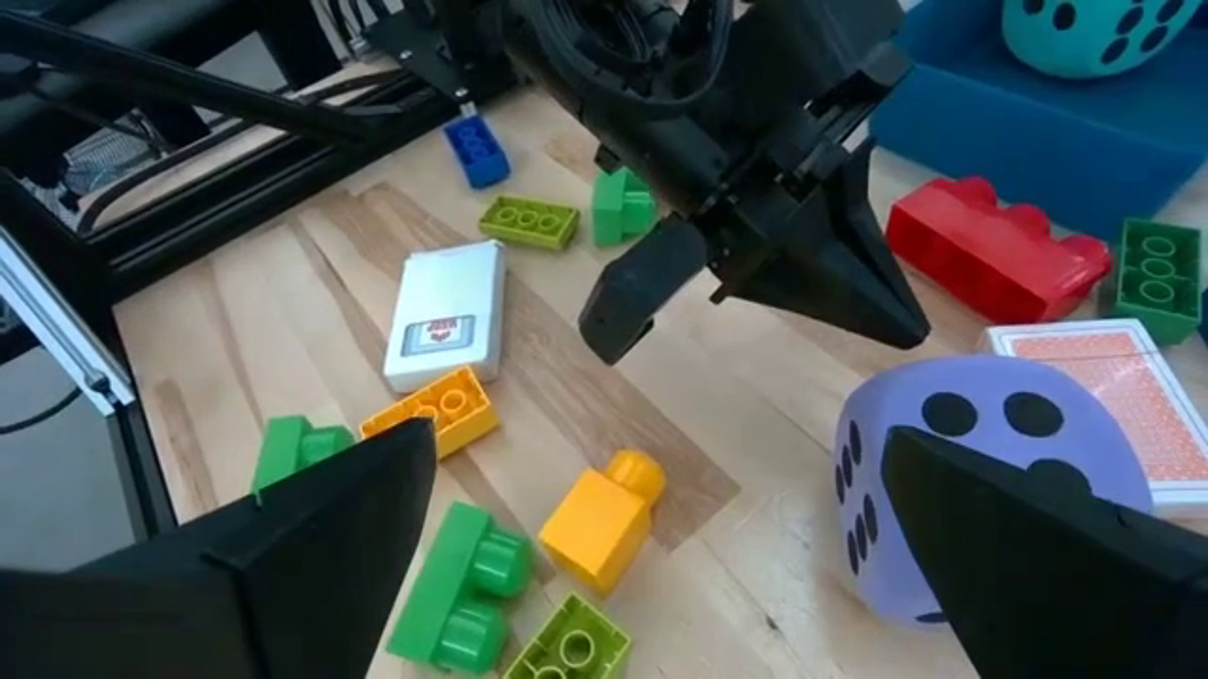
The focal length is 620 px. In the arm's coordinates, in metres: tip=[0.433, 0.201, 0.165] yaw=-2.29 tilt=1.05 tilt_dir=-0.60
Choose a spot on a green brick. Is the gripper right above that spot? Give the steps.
Green brick: at (450, 629)
Going straight down, the gripper lands at: (718, 661)
Offset right in the image: about -0.103 m
Offset up in the image: about 0.008 m
Image right, in the arm's axes = (cos(yaw), sin(yaw)) = (cos(-2.29), sin(-2.29)) = (-0.659, -0.752)
Image up, in the arm's axes = (-sin(yaw), cos(yaw)) = (0.752, -0.659)
Move = offset right * image right + offset up * image up = -0.103 * (-0.659, -0.752) + 0.008 * (0.752, -0.659) = (0.074, 0.072) m
Goal = tip + move = (0.433, 0.201) + (0.074, 0.072) = (0.507, 0.273) m
Distance to move = sqrt(0.074^2 + 0.072^2) = 0.103 m
Lined up (within 0.02 m)? 0.103 >= 0.02, so no
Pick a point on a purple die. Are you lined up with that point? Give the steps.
Purple die: at (1001, 404)
Going straight down, the gripper lands at: (718, 661)
Offset right in the image: about 0.107 m
Offset up in the image: about 0.062 m
Image right, in the arm's axes = (cos(yaw), sin(yaw)) = (cos(-2.29), sin(-2.29)) = (-0.659, -0.752)
Image up, in the arm's axes = (-sin(yaw), cos(yaw)) = (0.752, -0.659)
Move = offset right * image right + offset up * image up = 0.107 * (-0.659, -0.752) + 0.062 * (0.752, -0.659) = (-0.024, -0.121) m
Goal = tip + move = (0.433, 0.201) + (-0.024, -0.121) = (0.409, 0.080) m
Distance to move = sqrt((-0.024)^2 + (-0.121)^2) = 0.123 m
Lined up (within 0.02 m)? 0.123 >= 0.02, so no
